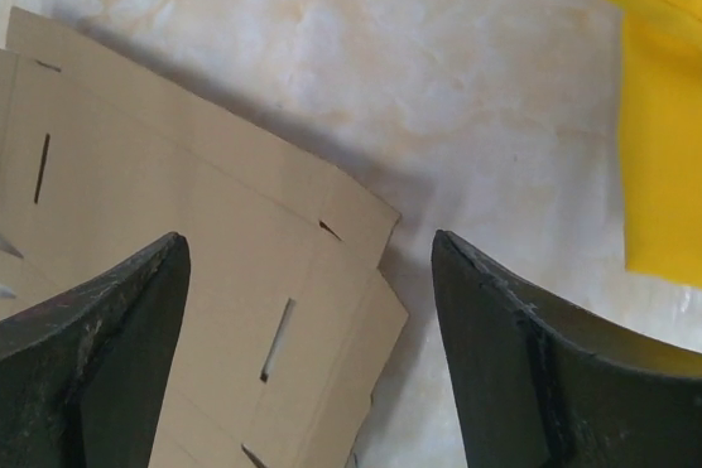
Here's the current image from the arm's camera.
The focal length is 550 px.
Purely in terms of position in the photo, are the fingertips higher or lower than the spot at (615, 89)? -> The fingertips are lower in the photo.
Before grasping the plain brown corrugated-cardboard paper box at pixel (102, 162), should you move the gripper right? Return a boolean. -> false
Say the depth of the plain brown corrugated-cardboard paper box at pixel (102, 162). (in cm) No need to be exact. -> Close to 32 cm.
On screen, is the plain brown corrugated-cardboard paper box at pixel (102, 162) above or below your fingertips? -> The plain brown corrugated-cardboard paper box at pixel (102, 162) appears above the fingertips in the frame.
